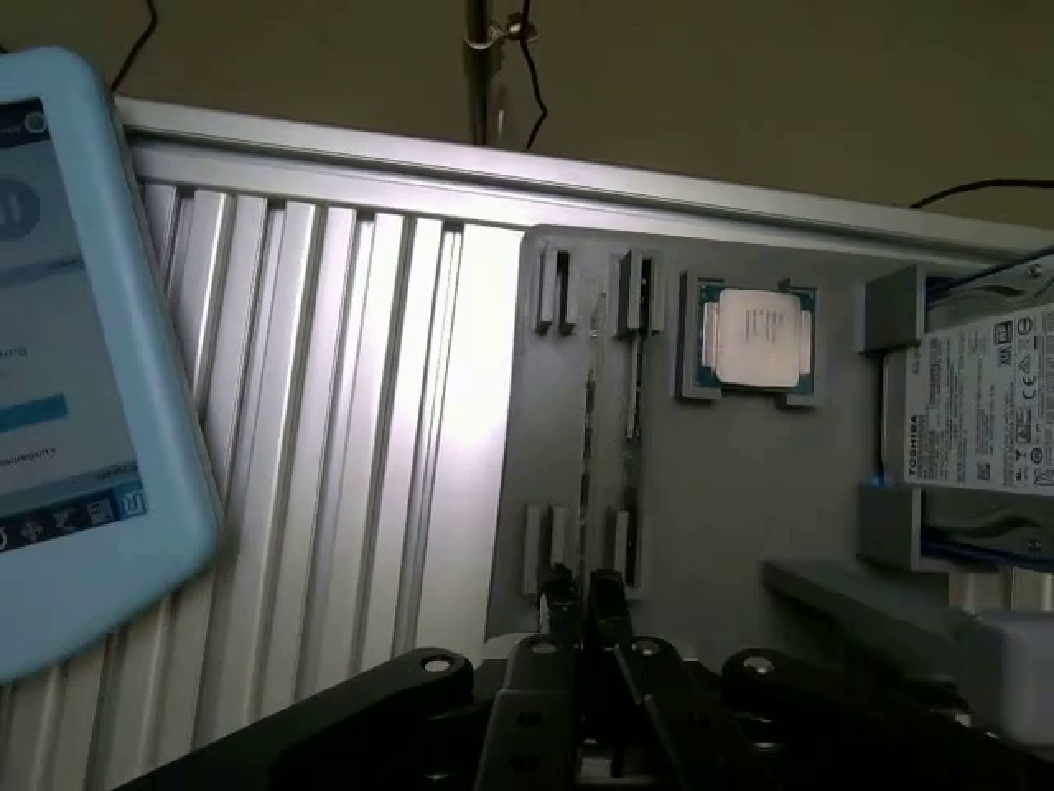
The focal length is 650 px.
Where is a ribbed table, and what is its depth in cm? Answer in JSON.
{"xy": [330, 429], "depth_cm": 28.5}
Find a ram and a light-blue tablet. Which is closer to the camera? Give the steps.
Ram: pixel (590, 432), depth: about 28.5 cm
Light-blue tablet: pixel (74, 328), depth: about 24.3 cm
Comparison: 24.3 < 28.5
Answer: light-blue tablet
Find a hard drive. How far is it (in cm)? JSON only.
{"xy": [988, 406], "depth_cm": 22.6}
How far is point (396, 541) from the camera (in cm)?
28.3
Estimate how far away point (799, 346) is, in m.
0.283
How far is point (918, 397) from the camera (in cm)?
26.4
